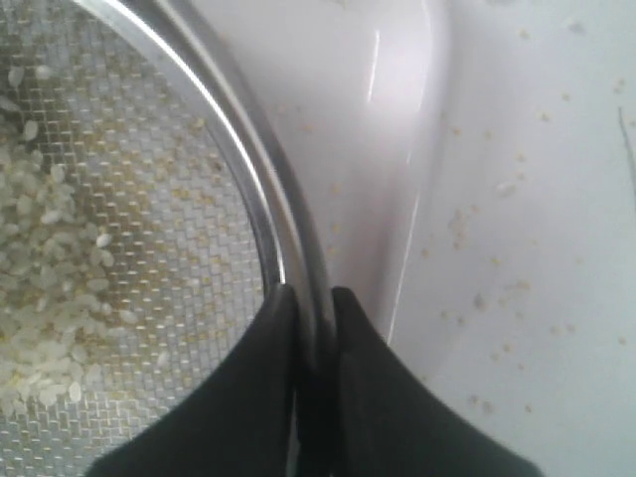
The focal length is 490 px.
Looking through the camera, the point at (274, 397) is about 7.9 cm away.
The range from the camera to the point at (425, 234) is 14.3 cm.
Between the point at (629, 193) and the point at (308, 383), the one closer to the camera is the point at (308, 383).
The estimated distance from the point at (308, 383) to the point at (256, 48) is 8.3 cm.
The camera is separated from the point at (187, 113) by 11.7 cm.
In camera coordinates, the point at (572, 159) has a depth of 14.3 cm.
